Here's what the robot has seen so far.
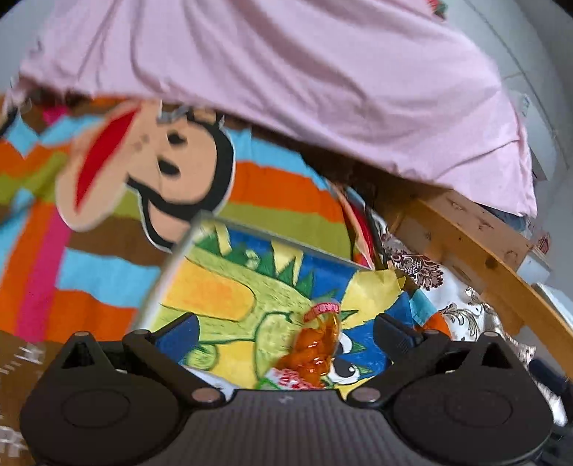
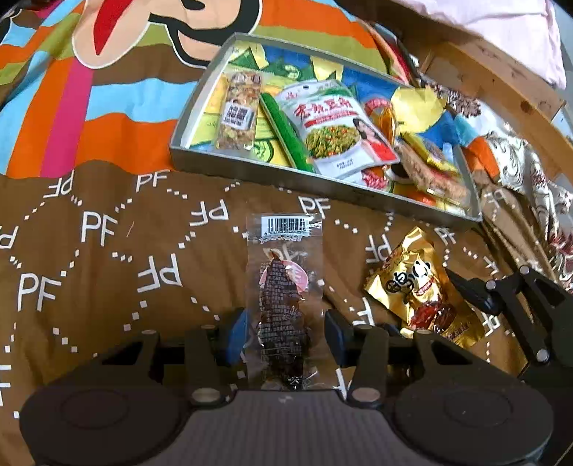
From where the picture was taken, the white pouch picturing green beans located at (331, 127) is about 27 centimetres away.
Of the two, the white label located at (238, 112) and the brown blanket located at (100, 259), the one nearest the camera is the brown blanket.
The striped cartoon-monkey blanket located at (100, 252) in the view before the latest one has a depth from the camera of 29 centimetres.
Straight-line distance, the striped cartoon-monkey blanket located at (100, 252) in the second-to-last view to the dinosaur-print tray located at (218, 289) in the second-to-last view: 17 centimetres.
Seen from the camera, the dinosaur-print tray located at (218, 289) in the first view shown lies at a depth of 35 centimetres.
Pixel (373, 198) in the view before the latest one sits 81 centimetres from the camera.
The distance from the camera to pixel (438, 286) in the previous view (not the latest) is 45 centimetres.
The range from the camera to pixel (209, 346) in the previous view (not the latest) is 28 centimetres.
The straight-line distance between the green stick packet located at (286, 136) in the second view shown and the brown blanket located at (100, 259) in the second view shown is 21 centimetres.
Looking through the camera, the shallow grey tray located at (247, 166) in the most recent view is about 24 centimetres away.
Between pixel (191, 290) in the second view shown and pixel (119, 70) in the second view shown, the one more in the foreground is pixel (191, 290) in the second view shown.
